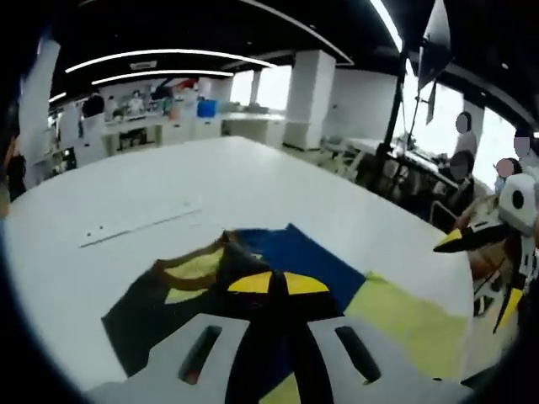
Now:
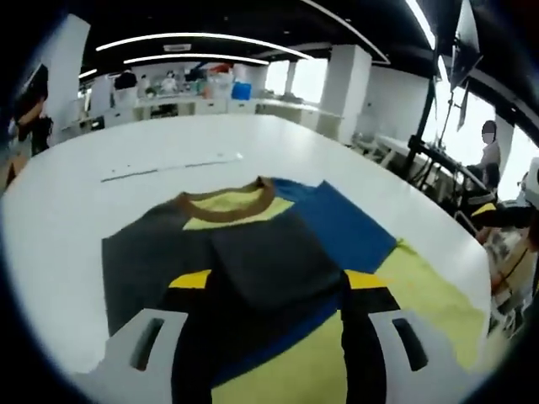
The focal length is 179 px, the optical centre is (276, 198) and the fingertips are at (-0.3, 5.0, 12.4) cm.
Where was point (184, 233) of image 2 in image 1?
[167, 307]
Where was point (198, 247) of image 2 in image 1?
[180, 319]
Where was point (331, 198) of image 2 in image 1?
[298, 242]
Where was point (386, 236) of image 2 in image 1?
[355, 273]
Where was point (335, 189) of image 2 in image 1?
[302, 233]
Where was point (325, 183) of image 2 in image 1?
[291, 227]
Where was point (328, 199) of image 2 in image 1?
[296, 244]
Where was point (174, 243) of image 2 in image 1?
[162, 318]
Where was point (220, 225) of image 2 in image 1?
[197, 294]
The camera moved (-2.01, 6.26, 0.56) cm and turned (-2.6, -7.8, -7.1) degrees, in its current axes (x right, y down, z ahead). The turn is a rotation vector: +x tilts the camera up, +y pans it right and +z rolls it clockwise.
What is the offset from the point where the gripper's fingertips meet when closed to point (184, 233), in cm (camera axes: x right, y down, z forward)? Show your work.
Match in image 1: (167, 307)
Lens distortion: too large to triangulate
Estimated depth ≈ 16.0 cm
Right of the camera ≈ -9.3 cm
Down from the camera ≈ 3.5 cm
Offset = (right, down, depth) - fingertips = (-9.3, 3.5, 16.0) - (-0.3, 5.0, 12.4) = (-9.0, -1.5, 3.6) cm
Between the fingers? no
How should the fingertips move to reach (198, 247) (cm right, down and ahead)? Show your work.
Match in image 1: (180, 319)
Lens distortion: too large to triangulate
Estimated depth ≈ 15.0 cm
Right of the camera ≈ -7.3 cm
Down from the camera ≈ 4.6 cm
Offset = (right, down, depth) - fingertips = (-7.3, 4.6, 15.0) - (-0.3, 5.0, 12.4) = (-7.0, -0.4, 2.6) cm
Between the fingers? no
